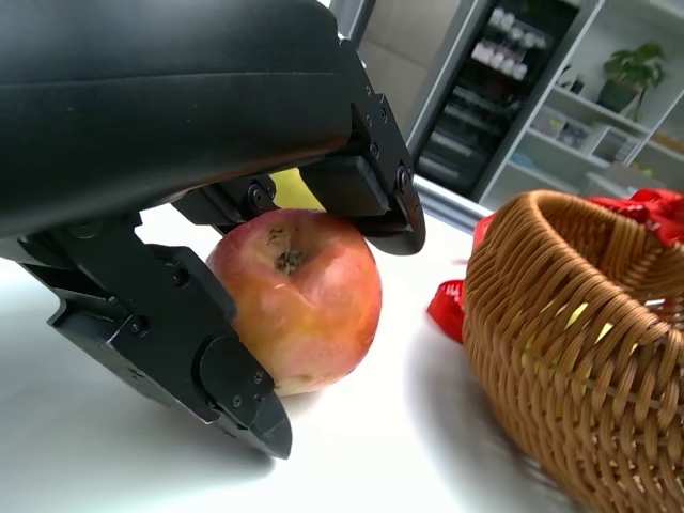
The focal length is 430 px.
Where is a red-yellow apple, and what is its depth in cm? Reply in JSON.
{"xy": [304, 300], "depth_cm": 12.5}
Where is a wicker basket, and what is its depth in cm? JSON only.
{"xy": [568, 321], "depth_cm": 14.9}
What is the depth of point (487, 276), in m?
0.190
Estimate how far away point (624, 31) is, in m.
3.188
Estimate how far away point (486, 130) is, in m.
3.689
